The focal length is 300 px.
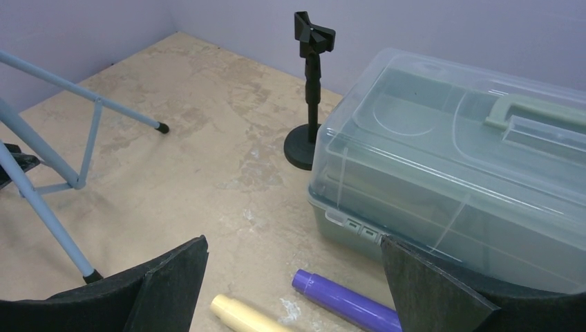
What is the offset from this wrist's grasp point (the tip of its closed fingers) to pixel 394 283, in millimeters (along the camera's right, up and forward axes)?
(43, -12, -19)

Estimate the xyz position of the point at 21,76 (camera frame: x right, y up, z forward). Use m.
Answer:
(-0.617, 0.207, 0.660)

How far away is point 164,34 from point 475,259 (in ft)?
3.172

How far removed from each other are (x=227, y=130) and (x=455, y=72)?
422 millimetres

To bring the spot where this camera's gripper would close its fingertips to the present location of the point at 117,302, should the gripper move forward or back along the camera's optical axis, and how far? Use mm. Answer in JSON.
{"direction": "back", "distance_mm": 75}

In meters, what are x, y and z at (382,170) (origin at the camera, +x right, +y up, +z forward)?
(0.079, -0.001, 0.281)

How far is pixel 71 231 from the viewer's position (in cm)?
47.5

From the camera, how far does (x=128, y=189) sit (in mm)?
523

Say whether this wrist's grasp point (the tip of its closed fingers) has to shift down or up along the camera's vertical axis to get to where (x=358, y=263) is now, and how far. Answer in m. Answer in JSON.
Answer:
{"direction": "down", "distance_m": 0.097}

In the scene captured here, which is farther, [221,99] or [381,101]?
[221,99]

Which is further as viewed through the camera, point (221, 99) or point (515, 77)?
point (221, 99)

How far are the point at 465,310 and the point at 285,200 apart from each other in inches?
16.70

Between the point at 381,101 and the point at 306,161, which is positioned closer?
the point at 381,101

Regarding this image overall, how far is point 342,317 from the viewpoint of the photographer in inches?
14.56

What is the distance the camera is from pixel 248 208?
48.7 cm

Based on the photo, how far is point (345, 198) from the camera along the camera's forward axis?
1.087 ft

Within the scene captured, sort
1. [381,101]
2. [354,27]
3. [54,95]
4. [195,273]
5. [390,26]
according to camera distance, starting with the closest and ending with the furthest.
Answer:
[195,273], [381,101], [390,26], [354,27], [54,95]

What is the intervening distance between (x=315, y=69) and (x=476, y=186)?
269 mm

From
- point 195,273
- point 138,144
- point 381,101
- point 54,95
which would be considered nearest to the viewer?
point 195,273

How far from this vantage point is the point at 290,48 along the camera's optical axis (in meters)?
0.682

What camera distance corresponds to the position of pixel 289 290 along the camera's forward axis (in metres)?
0.402

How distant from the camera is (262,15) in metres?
0.674

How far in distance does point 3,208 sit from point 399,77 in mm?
667

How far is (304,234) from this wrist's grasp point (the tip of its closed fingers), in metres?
0.315

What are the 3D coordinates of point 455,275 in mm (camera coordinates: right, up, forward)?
(46, -31, 87)

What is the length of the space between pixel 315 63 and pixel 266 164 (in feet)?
0.673

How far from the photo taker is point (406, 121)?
29.0cm
